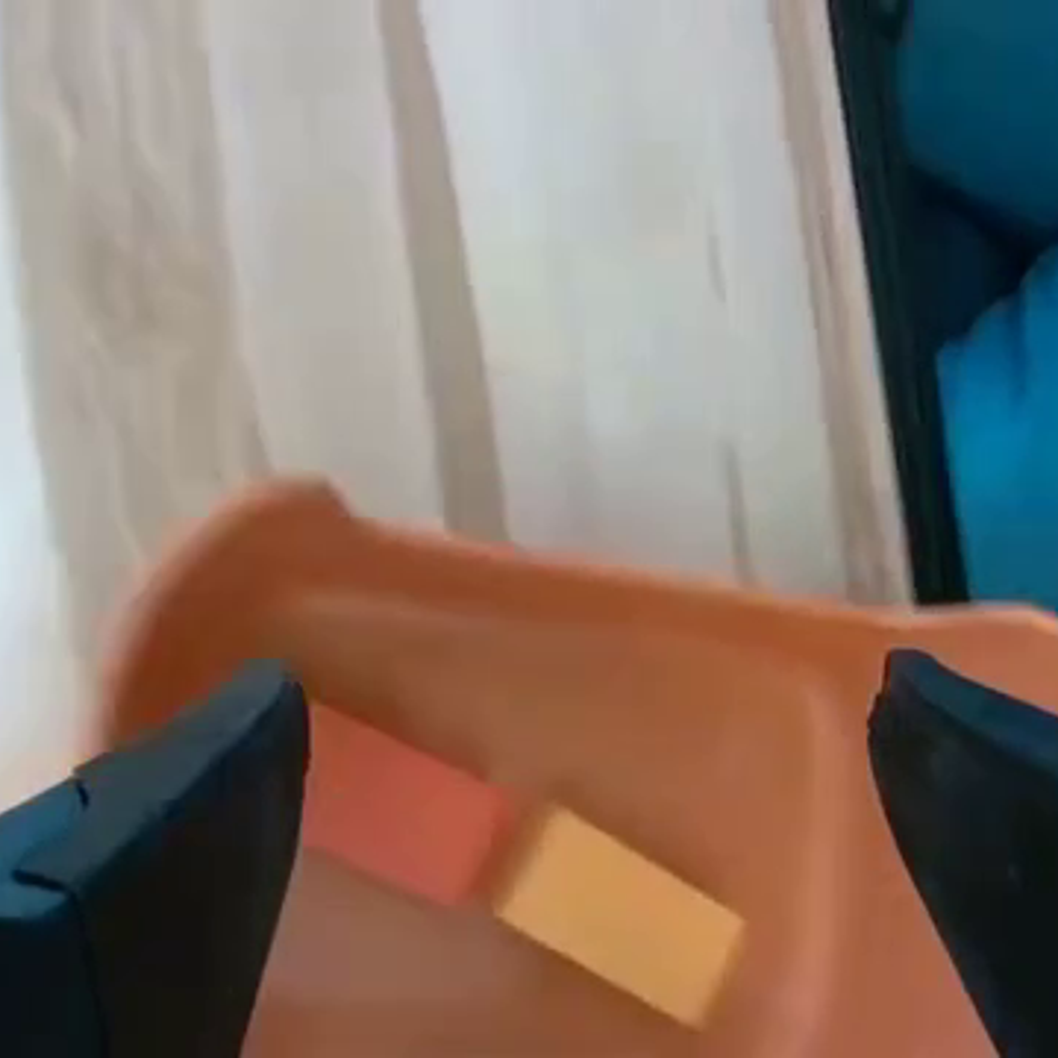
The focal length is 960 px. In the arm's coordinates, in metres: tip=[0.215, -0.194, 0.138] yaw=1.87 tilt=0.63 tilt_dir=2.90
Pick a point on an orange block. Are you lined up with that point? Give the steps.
Orange block: at (404, 812)
Spot straight below the gripper: (358, 707)
Offset right in the image ~ 0.009 m
Offset up in the image ~ -0.024 m
Image right, in the arm's axes = (cos(yaw), sin(yaw)) = (cos(1.87), sin(1.87)) = (-0.295, 0.956)
Image up, in the arm's axes = (-sin(yaw), cos(yaw)) = (-0.956, -0.295)
Move = offset right * image right + offset up * image up = 0.009 * (-0.295, 0.956) + (-0.024) * (-0.956, -0.295) = (0.020, 0.016) m
Target = tip + move = (0.215, -0.194) + (0.020, 0.016) = (0.235, -0.178) m
Distance to move = sqrt(0.020**2 + 0.016**2) = 0.026 m
Lined up (within 0.02 m)? 0.026 >= 0.02, so no
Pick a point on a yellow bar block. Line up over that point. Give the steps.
Yellow bar block: at (592, 900)
Spot straight below the gripper: (358, 707)
Offset right in the image ~ 0.058 m
Offset up in the image ~ -0.047 m
Image right, in the arm's axes = (cos(yaw), sin(yaw)) = (cos(1.87), sin(1.87)) = (-0.295, 0.956)
Image up, in the arm's axes = (-sin(yaw), cos(yaw)) = (-0.956, -0.295)
Move = offset right * image right + offset up * image up = 0.058 * (-0.295, 0.956) + (-0.047) * (-0.956, -0.295) = (0.028, 0.069) m
Target = tip + move = (0.215, -0.194) + (0.028, 0.069) = (0.243, -0.125) m
Distance to move = sqrt(0.028**2 + 0.069**2) = 0.074 m
Lined up before the move (within 0.02 m)? 0.074 >= 0.02, so no
